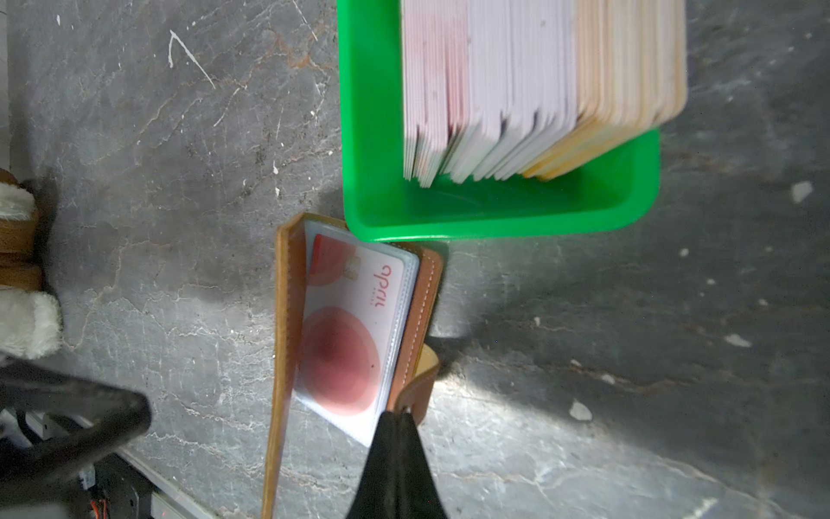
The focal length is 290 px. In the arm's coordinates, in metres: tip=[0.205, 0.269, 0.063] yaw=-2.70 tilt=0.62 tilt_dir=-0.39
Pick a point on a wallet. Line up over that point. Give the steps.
Wallet: pixel (416, 366)
Spot straight below the gripper: (433, 377)
Gap right in the image ≈ -0.009 m
Gap up in the image ≈ 0.003 m
Image right, in the arm's axes = (cos(yaw), sin(yaw)) = (cos(-2.70), sin(-2.70)) = (-0.904, -0.427)
Image up, in the arm's axes = (-sin(yaw), cos(yaw)) = (0.427, -0.904)
Move = gap right · image right + gap up · image up = -0.009 · (-0.904, -0.427) + 0.003 · (0.427, -0.904) = (0.009, 0.001) m
New position = tip + move = (0.205, 0.269) + (0.009, 0.001) = (0.214, 0.270) m
Length of the move = √(0.009² + 0.001²) = 0.009 m
Already lined up (within 0.02 m)? 0.009 < 0.02, so yes
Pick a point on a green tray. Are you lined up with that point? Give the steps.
Green tray: pixel (370, 38)
Spot straight below the gripper: (433, 377)
Gap right in the image ≈ -0.020 m
Gap up in the image ≈ 0.134 m
Image right, in the arm's axes = (cos(yaw), sin(yaw)) = (cos(-2.70), sin(-2.70)) = (-0.904, -0.427)
Image up, in the arm's axes = (-sin(yaw), cos(yaw)) = (0.427, -0.904)
Move = gap right · image right + gap up · image up = -0.020 · (-0.904, -0.427) + 0.134 · (0.427, -0.904) = (0.075, -0.113) m
New position = tip + move = (0.205, 0.269) + (0.075, -0.113) = (0.280, 0.156) m
Length of the move = √(0.075² + (-0.113)²) = 0.136 m
Lined up (within 0.02 m)? 0.136 ≥ 0.02, so no
